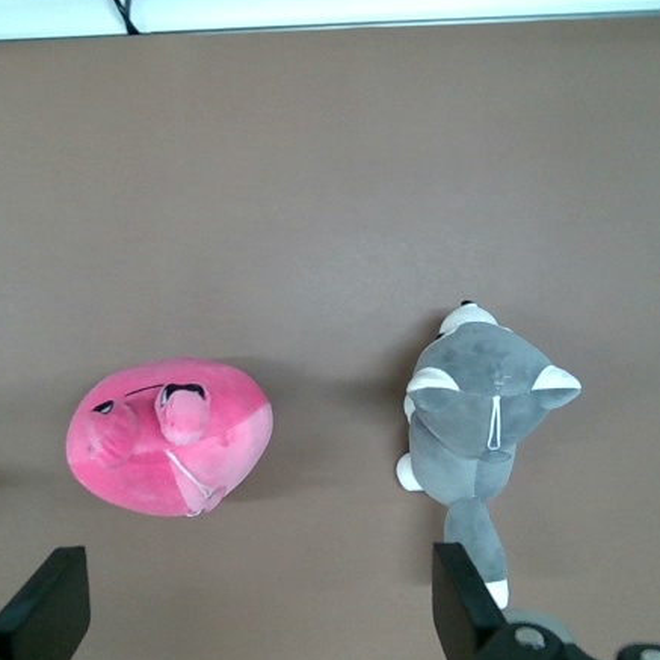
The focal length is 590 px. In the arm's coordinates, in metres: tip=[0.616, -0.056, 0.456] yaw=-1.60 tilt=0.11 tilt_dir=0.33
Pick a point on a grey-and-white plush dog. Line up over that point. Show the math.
Grey-and-white plush dog: pixel (485, 408)
Spot straight below the gripper: (302, 391)
Error right in the image ≈ 0.151 m
Error up in the image ≈ -0.001 m
Image right, in the arm's axes = (cos(yaw), sin(yaw)) = (cos(-1.60), sin(-1.60)) = (-0.029, -1.000)
Image up, in the arm's axes = (-sin(yaw), cos(yaw)) = (1.000, -0.029)
Move = error right × image right + error up × image up = 0.151 × (-0.029, -1.000) + (-0.001) × (1.000, -0.029) = (-0.005, -0.151) m
Goal = tip + move = (0.616, -0.056) + (-0.005, -0.151) = (0.611, -0.207) m
Distance to move = √((-0.005)² + (-0.151)²) = 0.151 m
Lined up to begin with (within 0.02 m)? 0.151 ≥ 0.02, so no
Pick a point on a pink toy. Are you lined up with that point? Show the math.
Pink toy: pixel (169, 438)
Spot straight below the gripper: (302, 391)
Error right in the image ≈ -0.099 m
Error up in the image ≈ -0.018 m
Image right, in the arm's axes = (cos(yaw), sin(yaw)) = (cos(-1.60), sin(-1.60)) = (-0.029, -1.000)
Image up, in the arm's axes = (-sin(yaw), cos(yaw)) = (1.000, -0.029)
Move = error right × image right + error up × image up = -0.099 × (-0.029, -1.000) + (-0.018) × (1.000, -0.029) = (-0.015, 0.100) m
Goal = tip + move = (0.616, -0.056) + (-0.015, 0.100) = (0.601, 0.044) m
Distance to move = √((-0.015)² + 0.100²) = 0.101 m
Lined up (within 0.02 m)? 0.101 ≥ 0.02, so no
